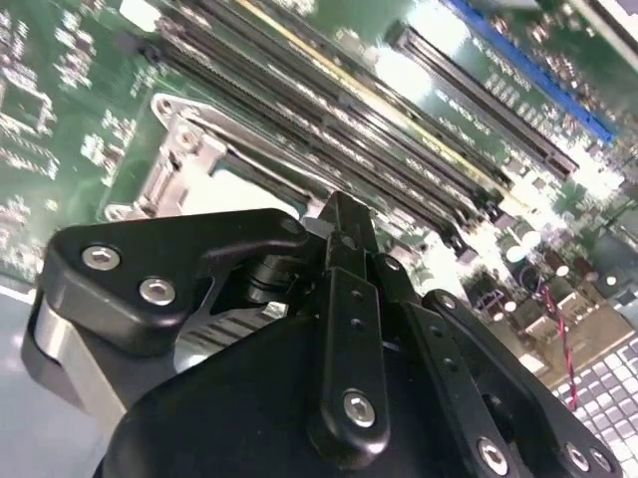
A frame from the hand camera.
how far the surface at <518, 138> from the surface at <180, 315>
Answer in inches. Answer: 5.5 inches
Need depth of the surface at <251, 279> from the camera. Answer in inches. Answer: 4.2 inches
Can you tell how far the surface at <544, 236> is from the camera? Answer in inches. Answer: 7.3 inches
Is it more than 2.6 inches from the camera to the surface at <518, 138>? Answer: yes
